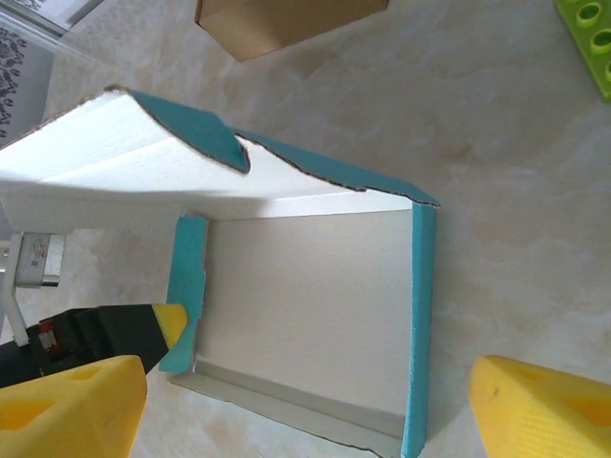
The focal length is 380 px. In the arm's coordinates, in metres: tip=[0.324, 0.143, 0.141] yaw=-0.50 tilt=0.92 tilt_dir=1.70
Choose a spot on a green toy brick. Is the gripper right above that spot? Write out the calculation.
Green toy brick: at (586, 18)
Spot straight below the gripper: (460, 349)
Gap right in the picture ≈ 0.076 m
Gap up in the picture ≈ 0.154 m
Picture right, in the arm's axes = (cos(yaw), sin(yaw)) = (cos(-0.50), sin(-0.50)) = (0.878, -0.479)
Picture up, in the arm's axes = (-sin(yaw), cos(yaw)) = (0.479, 0.878)
Move = gap right · picture right + gap up · picture up = 0.076 · (0.878, -0.479) + 0.154 · (0.479, 0.878) = (0.140, 0.099) m
Target = tip + move = (0.324, 0.143) + (0.140, 0.099) = (0.464, 0.242) m
Length of the move = √(0.140² + 0.099²) = 0.171 m
Lined up (within 0.02 m)? 0.171 ≥ 0.02, so no
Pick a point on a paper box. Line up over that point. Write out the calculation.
Paper box: at (312, 329)
Spot straight below the gripper: (460, 349)
Gap right in the picture ≈ -0.094 m
Gap up in the picture ≈ 0.010 m
Picture right, in the arm's axes = (cos(yaw), sin(yaw)) = (cos(-0.50), sin(-0.50)) = (0.878, -0.479)
Picture up, in the arm's axes = (-sin(yaw), cos(yaw)) = (0.479, 0.878)
Move = gap right · picture right + gap up · picture up = -0.094 · (0.878, -0.479) + 0.010 · (0.479, 0.878) = (-0.078, 0.054) m
Target = tip + move = (0.324, 0.143) + (-0.078, 0.054) = (0.246, 0.197) m
Length of the move = √((-0.078)² + 0.054²) = 0.095 m
Lined up already (within 0.02 m)? 0.095 ≥ 0.02, so no
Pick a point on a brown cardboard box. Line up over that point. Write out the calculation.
Brown cardboard box: at (249, 28)
Spot straight below the gripper: (460, 349)
Gap right in the picture ≈ -0.127 m
Gap up in the picture ≈ 0.244 m
Picture right, in the arm's axes = (cos(yaw), sin(yaw)) = (cos(-0.50), sin(-0.50)) = (0.878, -0.479)
Picture up, in the arm's axes = (-sin(yaw), cos(yaw)) = (0.479, 0.878)
Move = gap right · picture right + gap up · picture up = -0.127 · (0.878, -0.479) + 0.244 · (0.479, 0.878) = (0.005, 0.275) m
Target = tip + move = (0.324, 0.143) + (0.005, 0.275) = (0.329, 0.418) m
Length of the move = √(0.005² + 0.275²) = 0.275 m
Lined up already (within 0.02 m)? 0.275 ≥ 0.02, so no
